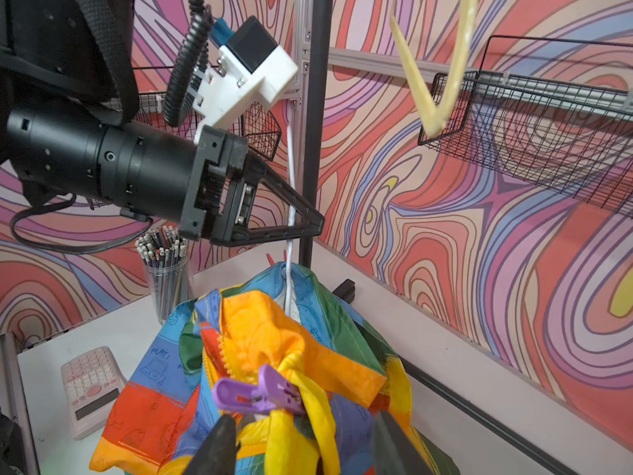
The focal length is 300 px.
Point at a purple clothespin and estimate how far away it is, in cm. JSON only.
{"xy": [261, 402], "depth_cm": 12.5}
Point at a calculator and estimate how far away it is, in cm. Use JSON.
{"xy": [94, 382], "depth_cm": 51.1}
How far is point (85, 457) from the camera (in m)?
0.436
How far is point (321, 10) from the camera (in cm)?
32.0
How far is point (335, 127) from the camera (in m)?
0.778
